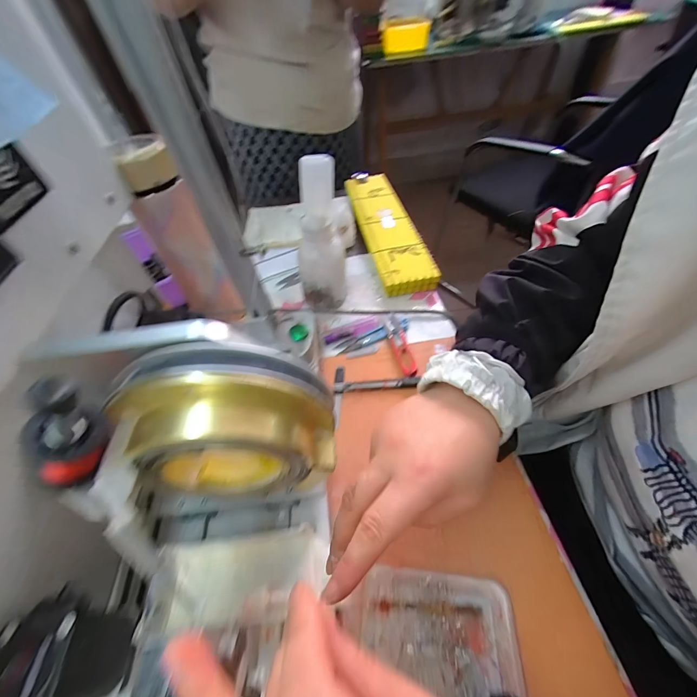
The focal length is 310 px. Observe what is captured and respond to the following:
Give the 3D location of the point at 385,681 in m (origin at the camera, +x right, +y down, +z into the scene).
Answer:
(0.015, 0.132, 0.122)

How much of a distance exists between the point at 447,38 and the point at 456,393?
5.470ft

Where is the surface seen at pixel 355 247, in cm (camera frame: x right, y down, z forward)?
(1.3, -17.6, 53.7)

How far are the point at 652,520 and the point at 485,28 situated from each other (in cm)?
171.1

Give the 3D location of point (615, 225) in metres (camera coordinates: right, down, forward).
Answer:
(0.207, -0.096, 0.239)

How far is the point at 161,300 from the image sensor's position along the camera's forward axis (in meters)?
0.35

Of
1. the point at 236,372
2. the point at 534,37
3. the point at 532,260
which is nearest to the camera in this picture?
the point at 236,372

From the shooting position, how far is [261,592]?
0.748ft

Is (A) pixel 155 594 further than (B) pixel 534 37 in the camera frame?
No

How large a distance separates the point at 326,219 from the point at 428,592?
0.38 m

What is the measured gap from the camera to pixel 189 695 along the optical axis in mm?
109

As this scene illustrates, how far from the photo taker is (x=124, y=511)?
13.1cm

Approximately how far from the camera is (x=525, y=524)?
0.26m

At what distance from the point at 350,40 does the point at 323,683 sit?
87.1cm

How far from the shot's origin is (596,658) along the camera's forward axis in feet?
0.69

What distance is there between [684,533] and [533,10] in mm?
1979

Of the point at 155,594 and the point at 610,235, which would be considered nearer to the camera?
the point at 155,594

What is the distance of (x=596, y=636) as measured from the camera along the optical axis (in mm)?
218

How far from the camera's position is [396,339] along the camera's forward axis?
0.40 m

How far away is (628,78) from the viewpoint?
5.165 ft

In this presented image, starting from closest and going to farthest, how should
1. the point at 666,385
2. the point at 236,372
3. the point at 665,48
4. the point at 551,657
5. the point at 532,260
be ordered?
the point at 236,372
the point at 666,385
the point at 551,657
the point at 532,260
the point at 665,48

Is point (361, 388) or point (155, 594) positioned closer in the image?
point (155, 594)

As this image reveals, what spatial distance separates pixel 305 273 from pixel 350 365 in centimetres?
13.7
